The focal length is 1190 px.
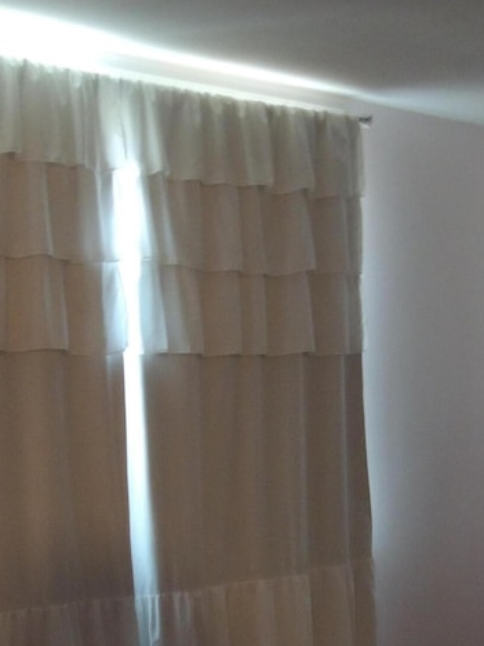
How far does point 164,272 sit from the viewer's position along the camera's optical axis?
11.7 ft

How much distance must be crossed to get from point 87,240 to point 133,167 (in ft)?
1.02

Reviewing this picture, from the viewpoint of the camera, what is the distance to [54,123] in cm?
337

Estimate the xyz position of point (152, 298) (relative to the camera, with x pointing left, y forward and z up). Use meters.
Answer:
(0.26, 3.55, 0.07)

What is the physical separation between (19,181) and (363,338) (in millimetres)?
1374

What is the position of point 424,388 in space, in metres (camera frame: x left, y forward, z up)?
(-0.68, 4.43, -0.24)

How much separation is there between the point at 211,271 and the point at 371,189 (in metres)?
0.91

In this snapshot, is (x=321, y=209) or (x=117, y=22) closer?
(x=117, y=22)

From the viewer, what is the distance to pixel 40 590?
10.7 ft

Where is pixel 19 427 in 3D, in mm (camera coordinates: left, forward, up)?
(604, 3271, -285)

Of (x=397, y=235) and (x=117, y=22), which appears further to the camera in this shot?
(x=397, y=235)

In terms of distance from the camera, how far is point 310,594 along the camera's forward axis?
12.7ft

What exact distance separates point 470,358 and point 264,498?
1251 millimetres

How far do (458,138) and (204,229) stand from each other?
1.36m

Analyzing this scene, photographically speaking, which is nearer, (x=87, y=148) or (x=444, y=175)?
(x=87, y=148)

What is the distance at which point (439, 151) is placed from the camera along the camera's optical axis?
4511mm

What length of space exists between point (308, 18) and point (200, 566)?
63.6 inches

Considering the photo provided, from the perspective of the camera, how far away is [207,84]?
388cm

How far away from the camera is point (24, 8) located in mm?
3192

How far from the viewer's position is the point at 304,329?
3.84 m

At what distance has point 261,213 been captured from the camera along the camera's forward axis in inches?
149
